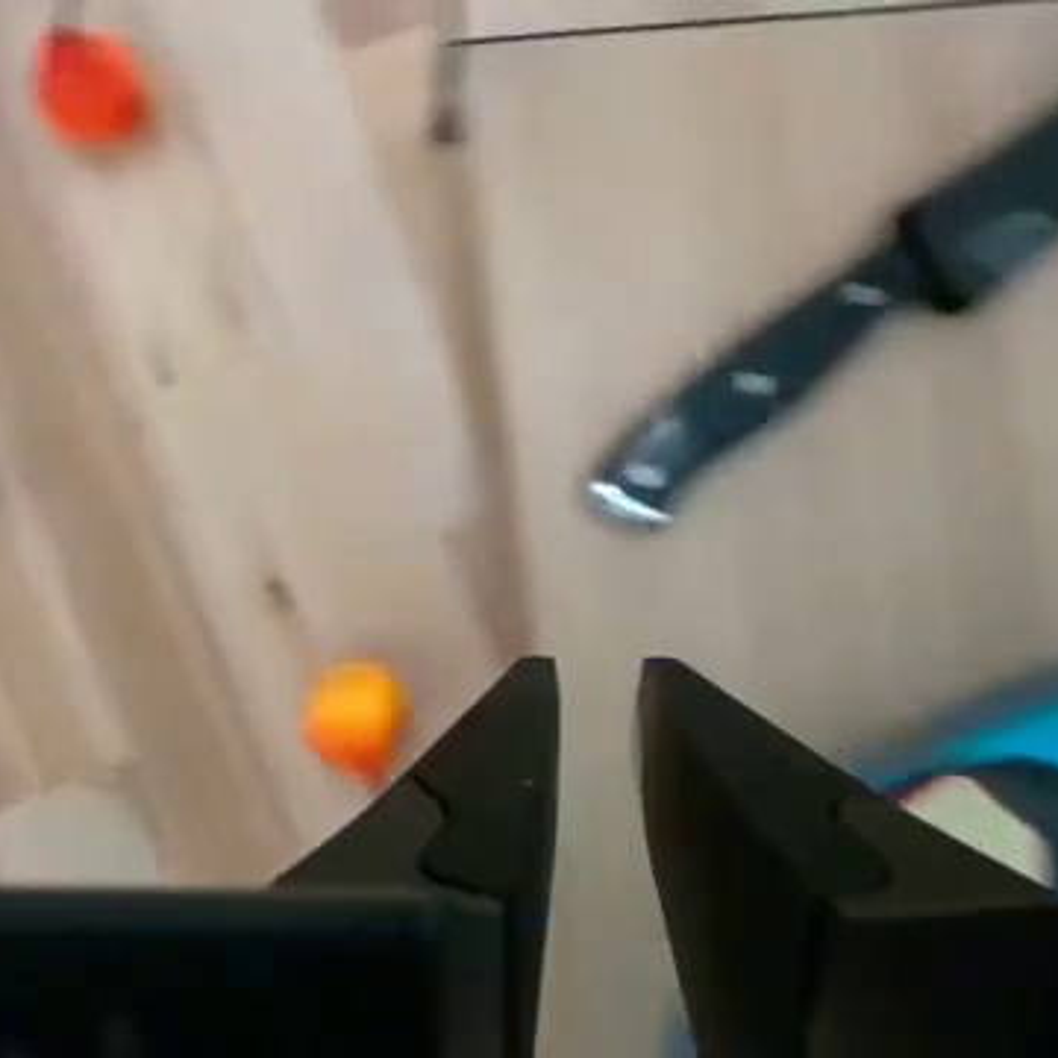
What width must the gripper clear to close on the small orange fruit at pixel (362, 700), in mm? 26mm or so.
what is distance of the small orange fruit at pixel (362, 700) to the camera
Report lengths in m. About 0.27m.
